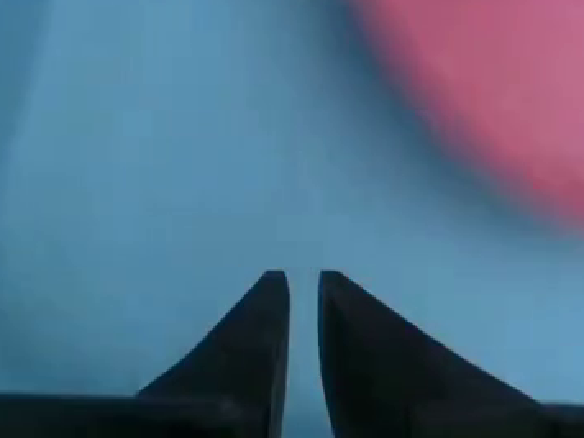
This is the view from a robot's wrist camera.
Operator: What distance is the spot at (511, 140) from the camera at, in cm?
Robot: Its depth is about 18.8 cm.
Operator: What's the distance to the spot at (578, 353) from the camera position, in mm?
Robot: Roughly 232 mm from the viewpoint.
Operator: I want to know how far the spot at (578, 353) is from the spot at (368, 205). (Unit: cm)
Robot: It comes to 11.2 cm.
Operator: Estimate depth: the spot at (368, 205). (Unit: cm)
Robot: 20.4 cm or so.
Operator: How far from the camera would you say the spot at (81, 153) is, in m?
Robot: About 0.171 m from the camera.
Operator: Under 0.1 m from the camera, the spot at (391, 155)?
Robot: no
